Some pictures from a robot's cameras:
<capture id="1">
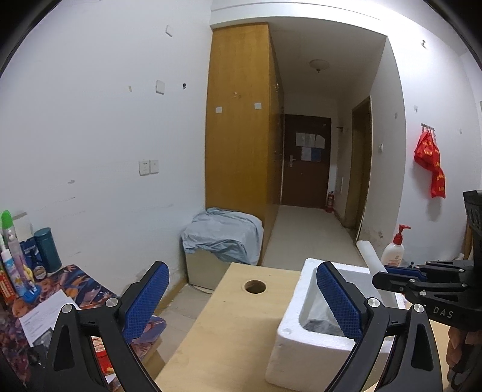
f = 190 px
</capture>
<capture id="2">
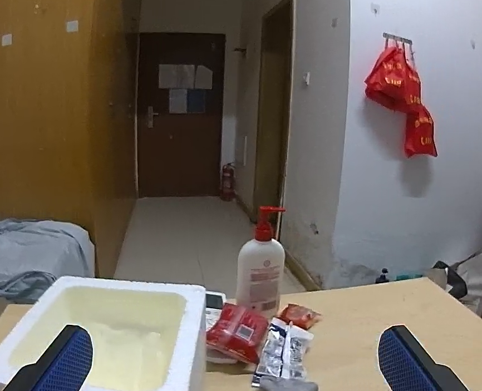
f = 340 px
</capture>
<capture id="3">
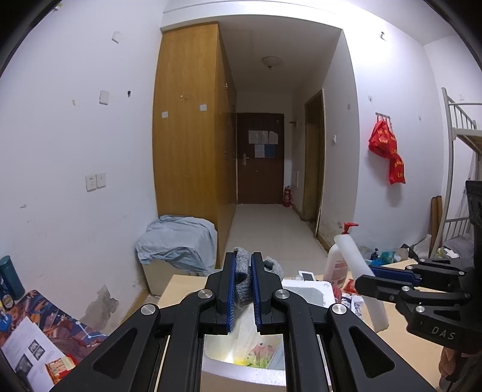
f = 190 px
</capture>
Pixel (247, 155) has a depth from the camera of 12.9 feet.
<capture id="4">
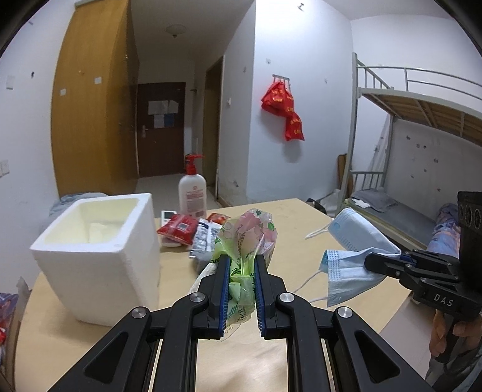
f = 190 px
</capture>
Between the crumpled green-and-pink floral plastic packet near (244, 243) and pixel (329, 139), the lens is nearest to the crumpled green-and-pink floral plastic packet near (244, 243).
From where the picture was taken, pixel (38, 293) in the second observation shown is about 3.7 feet away.
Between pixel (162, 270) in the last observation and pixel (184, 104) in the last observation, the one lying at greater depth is pixel (184, 104) in the last observation.
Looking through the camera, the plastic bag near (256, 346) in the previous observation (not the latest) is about 0.8 feet away.
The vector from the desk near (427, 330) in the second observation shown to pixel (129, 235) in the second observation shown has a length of 9.0 feet.
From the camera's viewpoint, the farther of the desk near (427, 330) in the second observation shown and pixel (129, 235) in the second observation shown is pixel (129, 235) in the second observation shown.
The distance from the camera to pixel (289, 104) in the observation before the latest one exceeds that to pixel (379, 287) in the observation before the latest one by 11.2 feet.
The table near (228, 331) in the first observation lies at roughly 1.1 feet from the camera.
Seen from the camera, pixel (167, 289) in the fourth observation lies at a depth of 1.0 feet.
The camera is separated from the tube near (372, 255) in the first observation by 0.6 feet.
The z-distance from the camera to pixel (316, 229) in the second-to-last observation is 8.0 feet.
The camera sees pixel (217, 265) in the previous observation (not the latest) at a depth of 5.8 feet.
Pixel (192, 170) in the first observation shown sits 4.9 feet from the camera.
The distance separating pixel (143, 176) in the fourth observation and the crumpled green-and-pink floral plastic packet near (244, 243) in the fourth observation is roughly 13.9 feet.
